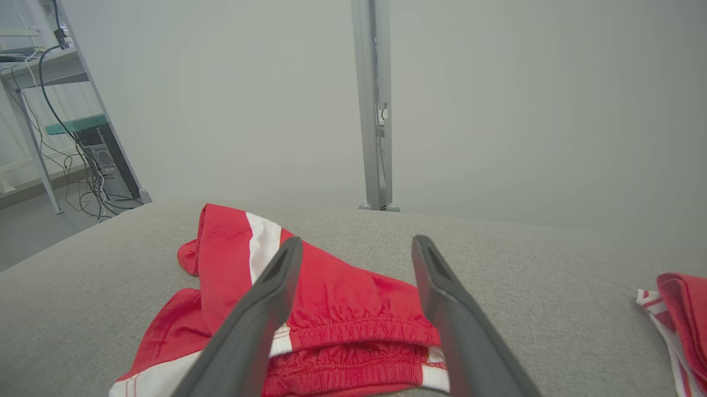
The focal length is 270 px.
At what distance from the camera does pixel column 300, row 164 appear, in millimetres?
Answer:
767 millimetres
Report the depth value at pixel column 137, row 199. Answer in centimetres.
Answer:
164.5 centimetres
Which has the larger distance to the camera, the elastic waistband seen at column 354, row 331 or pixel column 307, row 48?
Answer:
Pixel column 307, row 48
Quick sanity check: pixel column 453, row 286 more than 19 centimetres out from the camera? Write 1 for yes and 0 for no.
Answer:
0
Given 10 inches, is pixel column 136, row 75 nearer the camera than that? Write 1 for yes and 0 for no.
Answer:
0
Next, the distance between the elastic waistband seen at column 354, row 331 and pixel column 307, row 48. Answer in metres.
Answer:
0.633 metres
